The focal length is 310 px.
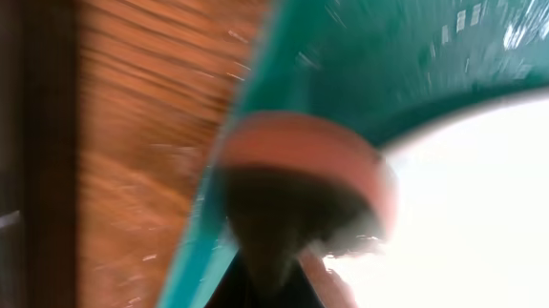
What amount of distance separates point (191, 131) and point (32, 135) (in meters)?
0.099

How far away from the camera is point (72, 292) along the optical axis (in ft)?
0.674

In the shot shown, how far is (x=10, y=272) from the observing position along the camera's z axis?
21.4 cm

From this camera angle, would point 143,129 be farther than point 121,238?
No

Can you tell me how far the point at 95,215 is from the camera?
179mm

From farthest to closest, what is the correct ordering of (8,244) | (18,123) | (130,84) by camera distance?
(8,244)
(18,123)
(130,84)

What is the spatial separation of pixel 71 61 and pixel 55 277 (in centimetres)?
14.9

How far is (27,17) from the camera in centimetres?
14.7

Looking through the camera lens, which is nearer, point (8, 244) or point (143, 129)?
point (143, 129)

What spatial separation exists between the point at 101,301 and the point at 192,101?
158mm

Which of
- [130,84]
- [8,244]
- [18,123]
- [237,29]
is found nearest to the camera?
[237,29]

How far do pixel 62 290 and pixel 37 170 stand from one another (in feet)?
0.294

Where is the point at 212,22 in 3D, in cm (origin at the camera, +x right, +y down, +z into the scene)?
(-2.7, -5.6, 13.1)

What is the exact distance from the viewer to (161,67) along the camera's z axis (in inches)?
5.64

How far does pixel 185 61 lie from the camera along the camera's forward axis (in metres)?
0.139

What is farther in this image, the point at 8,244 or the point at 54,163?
the point at 8,244

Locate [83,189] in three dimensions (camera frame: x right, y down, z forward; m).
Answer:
(-0.110, 0.020, 0.174)

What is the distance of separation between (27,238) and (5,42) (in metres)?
0.125

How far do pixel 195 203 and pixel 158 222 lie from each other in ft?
0.093

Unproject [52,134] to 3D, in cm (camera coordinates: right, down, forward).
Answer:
(-12.3, -1.1, 16.6)

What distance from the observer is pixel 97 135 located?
16.1cm

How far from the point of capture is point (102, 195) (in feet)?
0.569

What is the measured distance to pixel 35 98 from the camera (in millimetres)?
161
